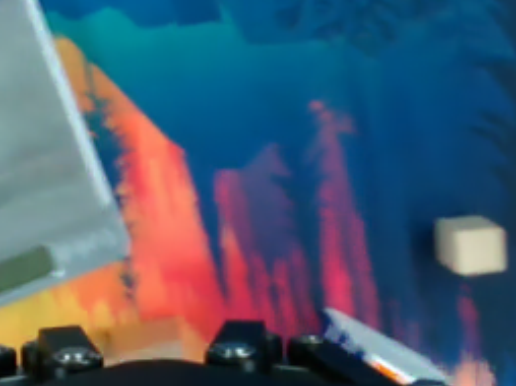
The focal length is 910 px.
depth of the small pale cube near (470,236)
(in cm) 40.3 cm.
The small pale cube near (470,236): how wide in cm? 2.9 cm.
